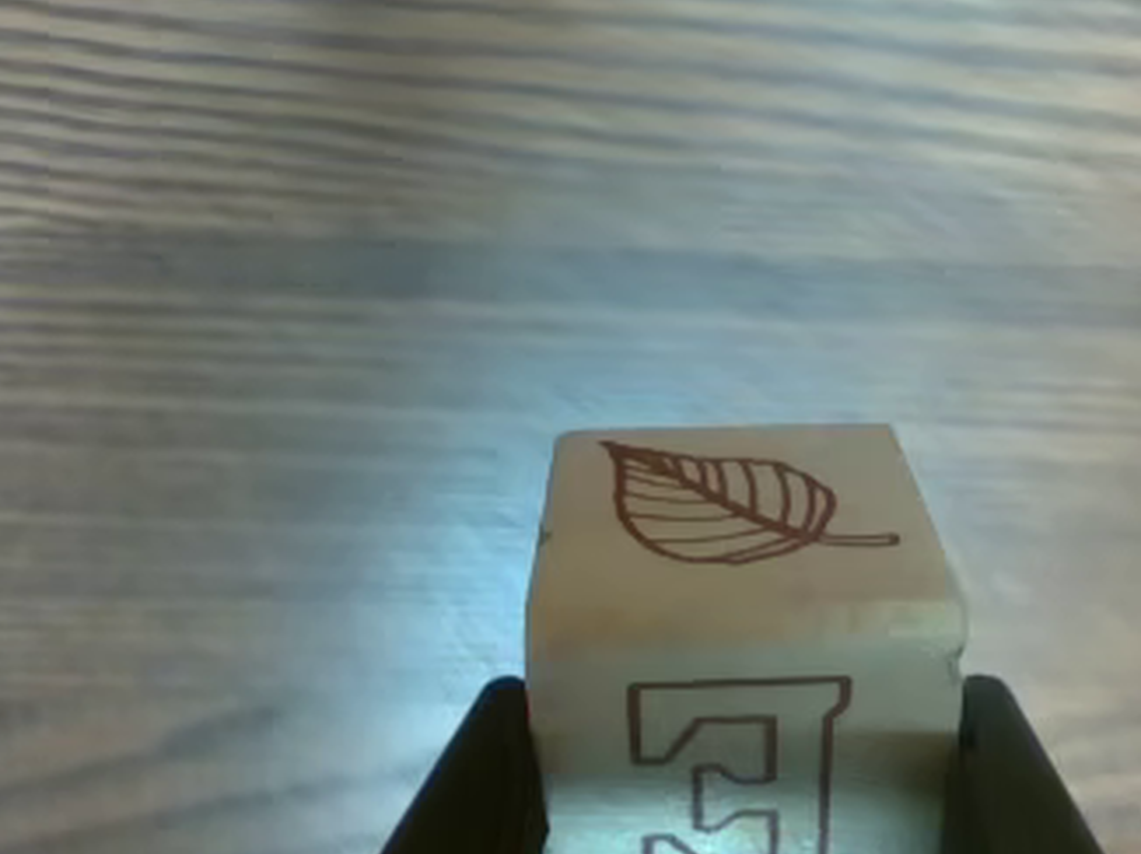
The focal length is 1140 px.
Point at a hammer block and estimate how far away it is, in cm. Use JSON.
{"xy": [740, 603], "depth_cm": 8.1}
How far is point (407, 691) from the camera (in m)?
0.214
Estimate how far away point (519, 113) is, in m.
0.175
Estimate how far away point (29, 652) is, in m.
0.204
